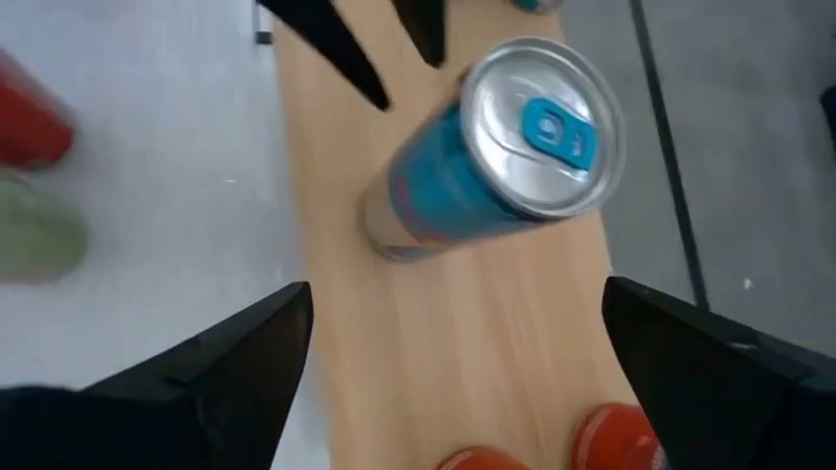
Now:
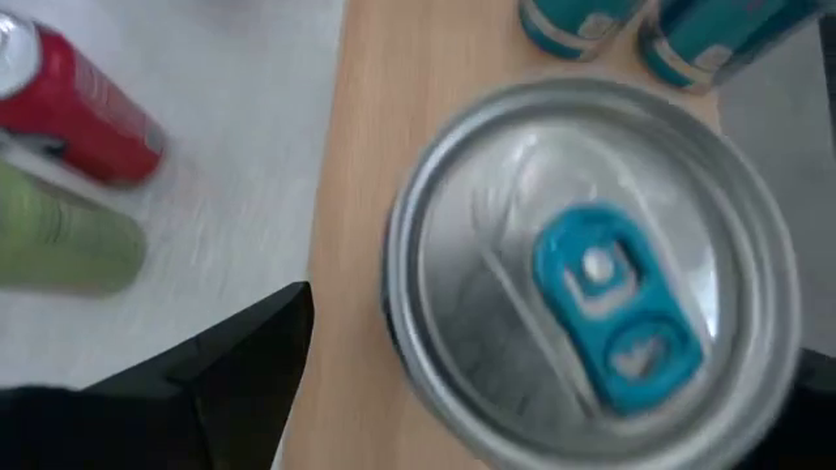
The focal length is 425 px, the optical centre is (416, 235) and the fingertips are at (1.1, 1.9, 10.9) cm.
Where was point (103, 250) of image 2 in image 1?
[54, 232]
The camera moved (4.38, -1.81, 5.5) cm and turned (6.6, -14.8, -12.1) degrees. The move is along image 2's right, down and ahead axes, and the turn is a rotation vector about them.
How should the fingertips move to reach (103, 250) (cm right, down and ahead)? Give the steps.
Match in image 1: (54, 232)
Lens distortion: small
Corrected for the turn = (54, 232) rotated by (-6.6, 14.8, 12.1) degrees = (215, 224)
Shift in x = 215 − 103 = 112 px
Pixels from centre = 215 − 416 = -201 px
Depth = (focal length × move right − pixels from centre × move ahead) ÷ shift = (425 × 4.38 − (-201) × 5.5) ÷ 112 = (1861.5 − (-1105.5)) ÷ 112 = 2967 ÷ 112 = 26.5 cm
Right of the camera ≈ -19.8 cm
Down from the camera ≈ 1.0 cm
Offset = (right, down, depth) − fingertips = (-19.8, 1.0, 26.5) − (1.1, 1.9, 10.9) = (-20.9, -0.9, 15.6) cm
If I closed now, would that point be between the fingertips? no
